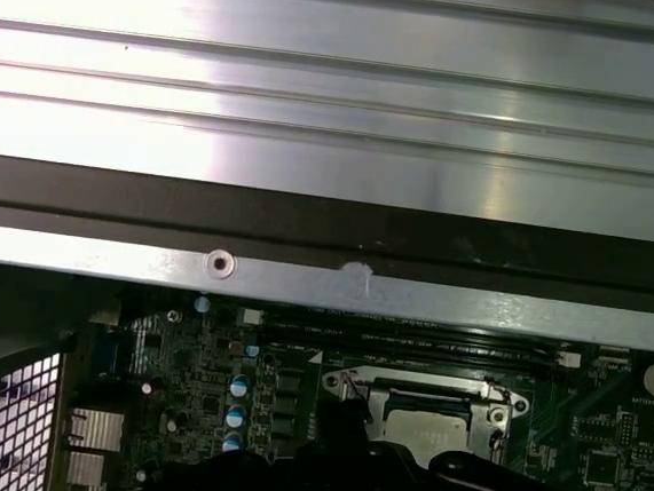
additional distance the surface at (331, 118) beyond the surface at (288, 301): 177 millimetres
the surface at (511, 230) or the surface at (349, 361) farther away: the surface at (349, 361)
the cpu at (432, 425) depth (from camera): 220 millimetres
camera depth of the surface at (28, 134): 238 millimetres
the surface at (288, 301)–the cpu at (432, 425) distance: 172 millimetres
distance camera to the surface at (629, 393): 232 millimetres
